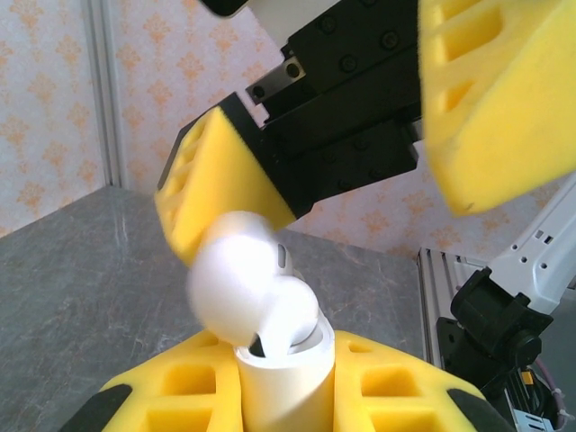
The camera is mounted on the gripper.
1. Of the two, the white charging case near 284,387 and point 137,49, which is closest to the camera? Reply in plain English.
The white charging case near 284,387 is in front.
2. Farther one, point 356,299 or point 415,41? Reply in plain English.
Point 356,299 sits farther back.
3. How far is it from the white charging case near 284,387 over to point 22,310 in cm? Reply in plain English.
My estimate is 53.8 cm.
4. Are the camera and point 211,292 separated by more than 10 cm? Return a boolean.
False
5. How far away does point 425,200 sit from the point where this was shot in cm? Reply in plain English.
About 69.0 cm from the camera.
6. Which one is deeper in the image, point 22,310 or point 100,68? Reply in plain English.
Point 100,68 is the farther one.
